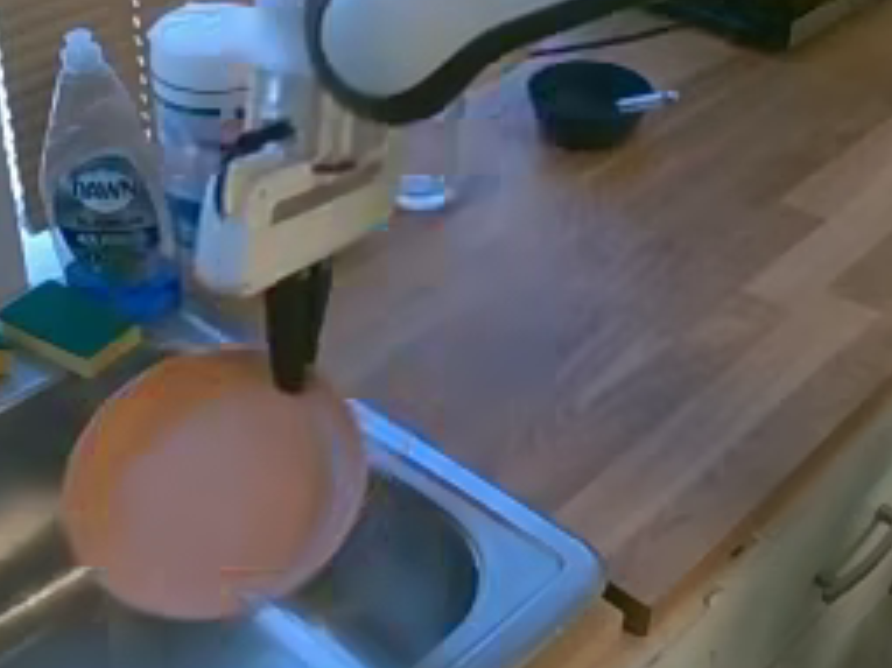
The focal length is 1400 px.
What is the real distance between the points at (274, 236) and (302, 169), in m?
0.045
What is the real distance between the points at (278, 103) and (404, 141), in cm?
13.3
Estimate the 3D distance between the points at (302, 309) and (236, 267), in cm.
10.2
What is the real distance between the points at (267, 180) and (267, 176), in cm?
0.2
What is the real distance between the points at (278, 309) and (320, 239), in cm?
6.1
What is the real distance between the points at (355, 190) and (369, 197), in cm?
2.3
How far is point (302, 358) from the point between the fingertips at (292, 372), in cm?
2.2
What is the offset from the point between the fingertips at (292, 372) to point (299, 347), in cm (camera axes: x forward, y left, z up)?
-2.2, -0.5, 1.9
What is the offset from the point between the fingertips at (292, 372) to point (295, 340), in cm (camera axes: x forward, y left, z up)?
-2.3, -0.3, 2.4
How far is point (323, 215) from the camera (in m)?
0.904
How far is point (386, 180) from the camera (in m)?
0.972
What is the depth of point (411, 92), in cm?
73.8
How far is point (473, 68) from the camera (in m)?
0.730
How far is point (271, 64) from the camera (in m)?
0.864
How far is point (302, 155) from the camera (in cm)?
86.7
